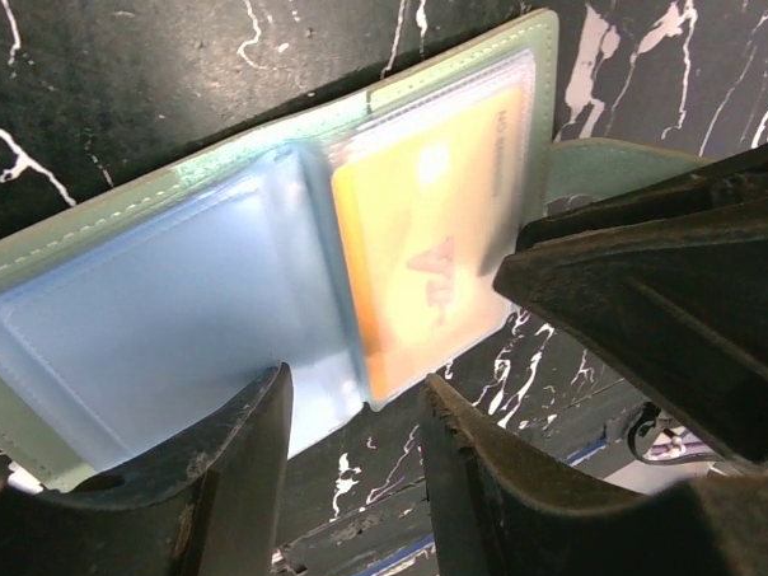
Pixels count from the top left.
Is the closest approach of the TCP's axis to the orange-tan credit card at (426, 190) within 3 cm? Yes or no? no
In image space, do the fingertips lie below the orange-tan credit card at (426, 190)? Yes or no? yes
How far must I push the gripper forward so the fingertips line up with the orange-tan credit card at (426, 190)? 25 mm
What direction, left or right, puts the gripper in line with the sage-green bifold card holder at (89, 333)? left
